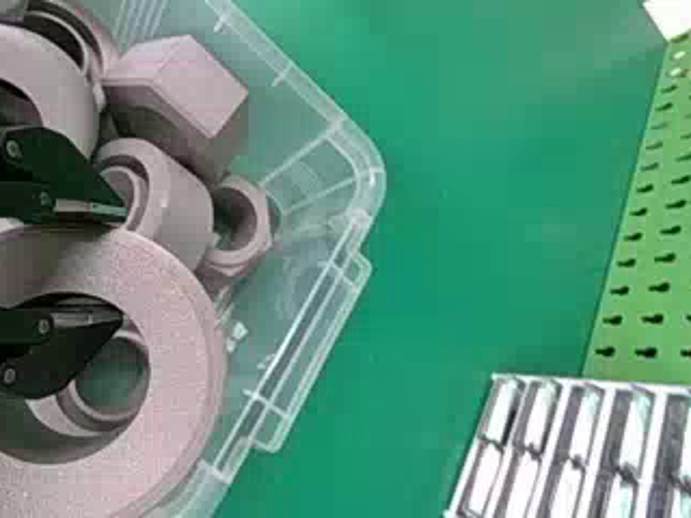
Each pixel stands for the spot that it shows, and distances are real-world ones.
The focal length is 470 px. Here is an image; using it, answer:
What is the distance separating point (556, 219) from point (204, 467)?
1.938 feet

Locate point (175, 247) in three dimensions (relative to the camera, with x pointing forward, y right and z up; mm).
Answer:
(277, -103, 7)

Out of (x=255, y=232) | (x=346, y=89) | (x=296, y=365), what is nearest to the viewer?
(x=296, y=365)

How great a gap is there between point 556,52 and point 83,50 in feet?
2.283

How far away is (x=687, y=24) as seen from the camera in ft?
3.150

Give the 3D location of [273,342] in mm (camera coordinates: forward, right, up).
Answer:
(275, -43, -50)

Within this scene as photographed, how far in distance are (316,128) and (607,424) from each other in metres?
0.358

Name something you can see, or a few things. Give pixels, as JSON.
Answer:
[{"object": "gray ring", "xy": [180, 357]}]

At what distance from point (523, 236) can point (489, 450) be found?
10.99 inches

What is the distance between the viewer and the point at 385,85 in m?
0.543

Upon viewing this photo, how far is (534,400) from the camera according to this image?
484 mm

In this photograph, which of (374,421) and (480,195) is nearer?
(374,421)

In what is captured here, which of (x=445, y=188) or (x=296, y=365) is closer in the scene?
(x=296, y=365)

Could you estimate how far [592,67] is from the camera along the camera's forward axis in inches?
31.42

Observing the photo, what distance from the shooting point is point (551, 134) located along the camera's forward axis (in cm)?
70.2

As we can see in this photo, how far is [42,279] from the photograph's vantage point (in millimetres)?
141

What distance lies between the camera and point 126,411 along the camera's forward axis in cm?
28.9

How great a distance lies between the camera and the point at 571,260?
0.674 metres
